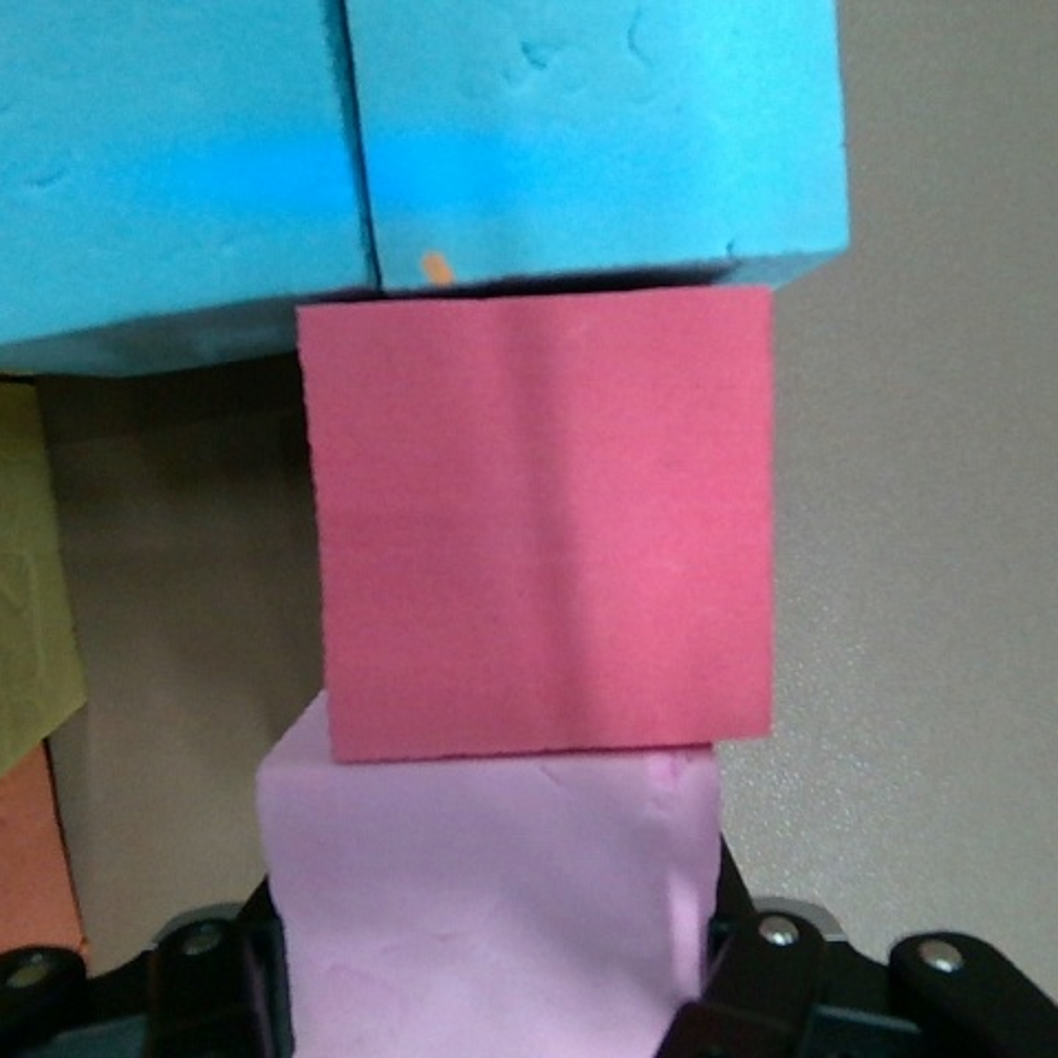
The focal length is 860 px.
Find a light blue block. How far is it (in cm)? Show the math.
Position in the image: (580, 137)
Edge pixels: (365, 145), (843, 137)
Size in the image = √((843 − 365)² + (145 − 137)²) = 478 px
True size ≈ 6.0 cm
Distance from the camera = focal length × true size ÷ size in the image = 860 × 6.0 ÷ 478 = 10.8 cm
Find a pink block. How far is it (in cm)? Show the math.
Position in the image: (543, 468)
Edge pixels: (534, 297), (554, 748)
Size in the image = √((554 − 534)² + (748 − 297)²) = 451 px
True size ≈ 5.9 cm
Distance from the camera = focal length × true size ÷ size in the image = 860 × 5.9 ÷ 451 = 11.3 cm
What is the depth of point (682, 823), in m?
0.115
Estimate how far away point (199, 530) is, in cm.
17.2
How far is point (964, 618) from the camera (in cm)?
17.8
